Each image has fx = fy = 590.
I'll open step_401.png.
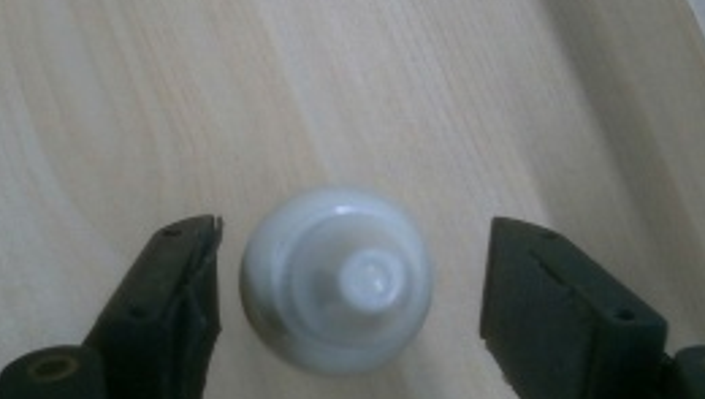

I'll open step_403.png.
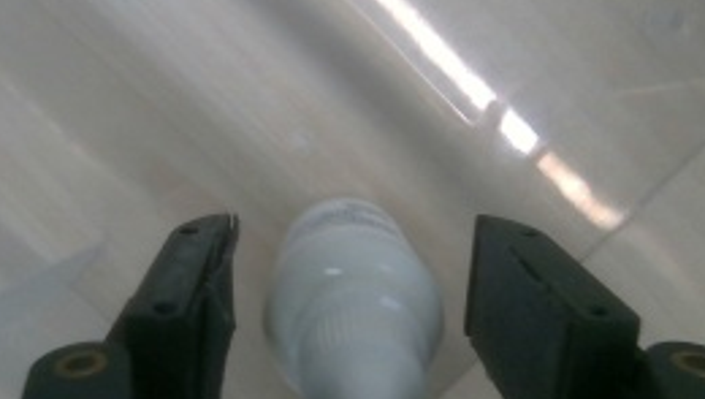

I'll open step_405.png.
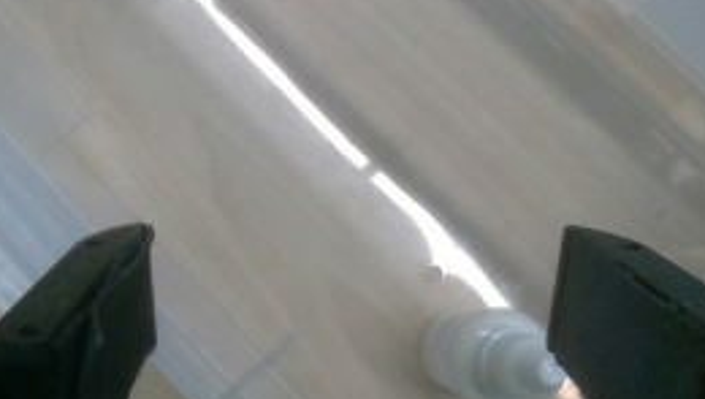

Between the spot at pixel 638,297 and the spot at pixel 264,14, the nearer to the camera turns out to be the spot at pixel 638,297.
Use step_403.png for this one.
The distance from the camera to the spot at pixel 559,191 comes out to 156 mm.
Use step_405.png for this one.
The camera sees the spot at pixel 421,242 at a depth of 233 mm.
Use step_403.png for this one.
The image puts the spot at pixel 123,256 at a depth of 150 mm.
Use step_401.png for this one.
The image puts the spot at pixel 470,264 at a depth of 145 mm.
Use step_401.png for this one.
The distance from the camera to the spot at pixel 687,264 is 152 mm.
